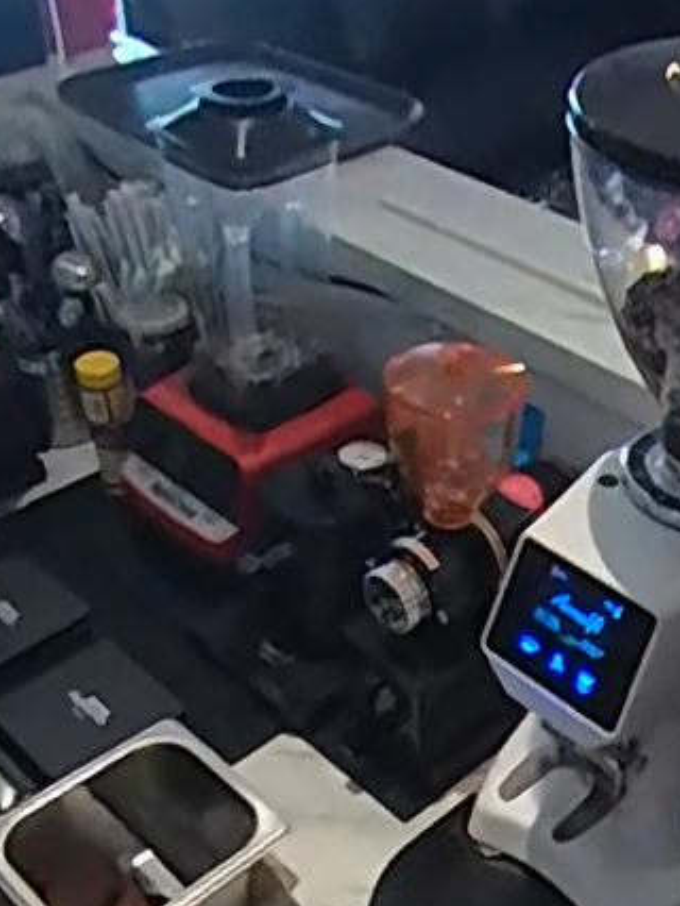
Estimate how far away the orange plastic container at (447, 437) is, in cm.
93.3
